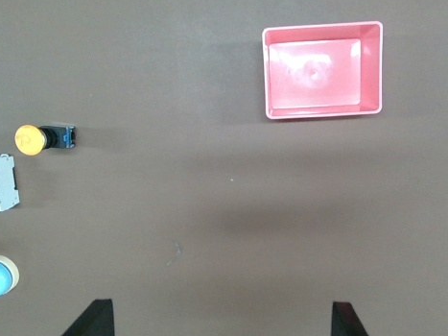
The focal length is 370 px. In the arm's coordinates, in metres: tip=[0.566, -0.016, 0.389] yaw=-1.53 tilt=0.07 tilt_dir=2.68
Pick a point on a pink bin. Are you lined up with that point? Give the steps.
Pink bin: pixel (321, 68)
Spot straight below the gripper: (250, 168)
Error right in the image ≈ 0.102 m
Error up in the image ≈ 0.141 m
Image right, in the arm's axes = (cos(yaw), sin(yaw)) = (cos(-1.53), sin(-1.53)) = (0.041, -0.999)
Image up, in the arm's axes = (-sin(yaw), cos(yaw)) = (0.999, 0.041)
Move = error right · image right + error up · image up = 0.102 · (0.041, -0.999) + 0.141 · (0.999, 0.041) = (0.145, -0.096) m
Goal = tip + move = (0.566, -0.016) + (0.145, -0.096) = (0.711, -0.112) m
Distance to move = √(0.145² + (-0.096)²) = 0.174 m
Lined up (within 0.02 m)? 0.174 ≥ 0.02, so no
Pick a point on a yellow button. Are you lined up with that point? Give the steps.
Yellow button: pixel (30, 138)
Spot straight below the gripper: (250, 168)
Error right in the image ≈ -0.279 m
Error up in the image ≈ 0.055 m
Image right, in the arm's axes = (cos(yaw), sin(yaw)) = (cos(-1.53), sin(-1.53)) = (0.041, -0.999)
Image up, in the arm's axes = (-sin(yaw), cos(yaw)) = (0.999, 0.041)
Move = error right · image right + error up · image up = -0.279 · (0.041, -0.999) + 0.055 · (0.999, 0.041) = (0.044, 0.281) m
Goal = tip + move = (0.566, -0.016) + (0.044, 0.281) = (0.610, 0.265) m
Distance to move = √(0.044² + 0.281²) = 0.284 m
Lined up (within 0.02 m)? 0.284 ≥ 0.02, so no
